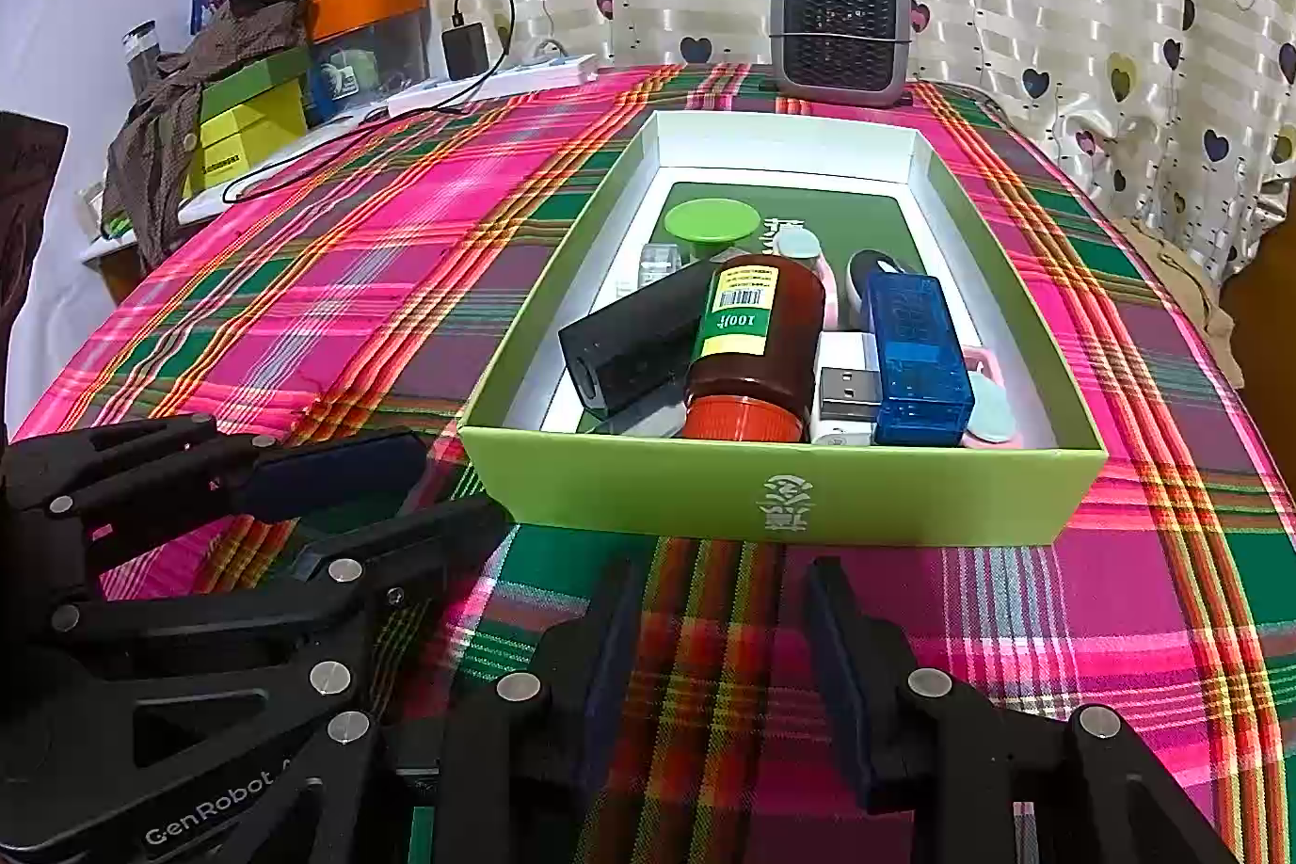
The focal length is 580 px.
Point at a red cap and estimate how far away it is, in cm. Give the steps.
Pixel: (744, 420)
Edges: (687, 417), (799, 420)
Span in the image = √((799 - 687)² + (420 - 417)²) = 112 px
True span ≈ 2.6 cm
Distance = focal length × true span / span in the image = 580 × 2.6 / 112 = 13.5 cm
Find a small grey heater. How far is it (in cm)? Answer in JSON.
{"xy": [838, 29], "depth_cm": 38.9}
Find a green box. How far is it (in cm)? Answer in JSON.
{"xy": [664, 488], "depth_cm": 12.5}
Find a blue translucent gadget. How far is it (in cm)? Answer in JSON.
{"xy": [926, 386], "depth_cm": 12.4}
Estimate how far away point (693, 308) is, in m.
0.161
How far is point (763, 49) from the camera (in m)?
0.692
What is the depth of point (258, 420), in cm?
17.6
